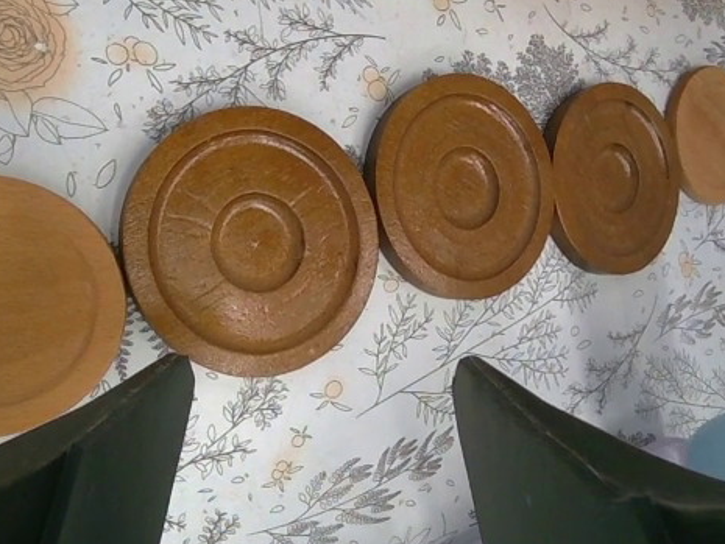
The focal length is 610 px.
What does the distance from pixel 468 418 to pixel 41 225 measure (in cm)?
16.1

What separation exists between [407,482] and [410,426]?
0.027 meters

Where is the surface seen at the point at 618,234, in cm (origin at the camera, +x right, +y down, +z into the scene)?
(14.6, -2.1, 35.4)

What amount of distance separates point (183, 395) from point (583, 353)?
10.76 inches

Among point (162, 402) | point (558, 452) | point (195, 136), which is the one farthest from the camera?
point (195, 136)

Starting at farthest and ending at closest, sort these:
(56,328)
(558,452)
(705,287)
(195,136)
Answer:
(705,287), (195,136), (56,328), (558,452)

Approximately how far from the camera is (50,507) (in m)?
0.073

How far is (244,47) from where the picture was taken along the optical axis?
252mm

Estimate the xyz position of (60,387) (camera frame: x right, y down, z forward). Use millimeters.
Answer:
(-108, 41, 210)

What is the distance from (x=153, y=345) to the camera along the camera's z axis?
23.2cm

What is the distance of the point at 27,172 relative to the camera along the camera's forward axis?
21.1cm

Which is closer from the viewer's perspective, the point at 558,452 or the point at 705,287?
the point at 558,452

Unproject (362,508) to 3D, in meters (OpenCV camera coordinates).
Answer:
(0.000, 0.111, 0.279)

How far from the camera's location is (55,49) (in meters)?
0.216

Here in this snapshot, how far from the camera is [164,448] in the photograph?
0.402ft

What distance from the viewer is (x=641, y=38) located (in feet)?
1.243

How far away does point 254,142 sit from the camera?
0.802 feet

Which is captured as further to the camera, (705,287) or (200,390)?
(705,287)

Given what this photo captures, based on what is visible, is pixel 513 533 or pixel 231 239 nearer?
pixel 513 533

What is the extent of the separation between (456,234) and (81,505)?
23.5cm

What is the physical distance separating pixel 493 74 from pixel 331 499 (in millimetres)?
226

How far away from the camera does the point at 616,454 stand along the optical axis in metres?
0.088

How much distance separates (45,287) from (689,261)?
38.0 centimetres
